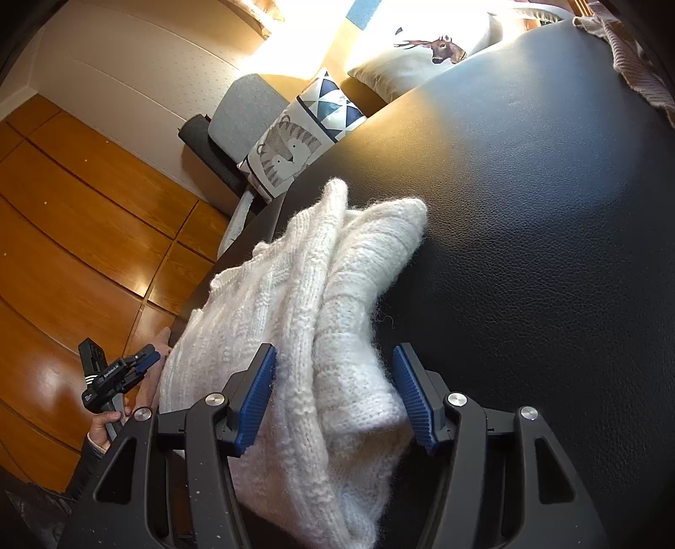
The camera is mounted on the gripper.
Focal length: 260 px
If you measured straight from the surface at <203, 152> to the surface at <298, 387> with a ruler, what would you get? Approx. 1.299m
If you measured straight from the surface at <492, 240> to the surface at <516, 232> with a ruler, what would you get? Approx. 0.015m
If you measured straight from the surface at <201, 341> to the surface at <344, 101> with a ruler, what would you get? Approx. 0.784m
